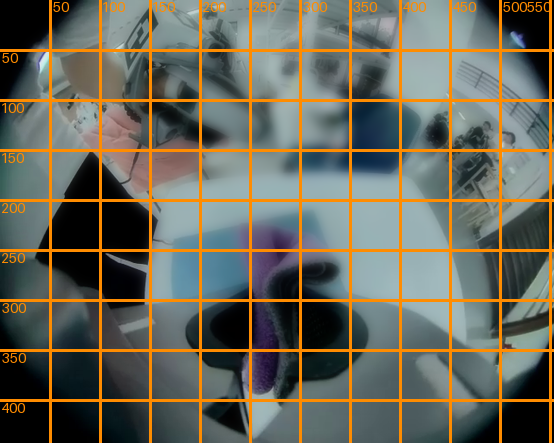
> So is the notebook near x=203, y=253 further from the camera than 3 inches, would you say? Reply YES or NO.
YES
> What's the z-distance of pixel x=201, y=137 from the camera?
about 5.5 inches
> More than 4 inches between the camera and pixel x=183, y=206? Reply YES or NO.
YES
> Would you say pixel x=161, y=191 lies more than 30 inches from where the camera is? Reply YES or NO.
YES
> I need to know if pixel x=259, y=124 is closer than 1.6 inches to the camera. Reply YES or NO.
NO
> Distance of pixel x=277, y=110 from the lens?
about 62.7 inches
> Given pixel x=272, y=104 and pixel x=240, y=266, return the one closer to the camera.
pixel x=240, y=266
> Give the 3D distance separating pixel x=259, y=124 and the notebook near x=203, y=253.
about 6.4 inches
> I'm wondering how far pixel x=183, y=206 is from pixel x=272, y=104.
about 96.9 inches
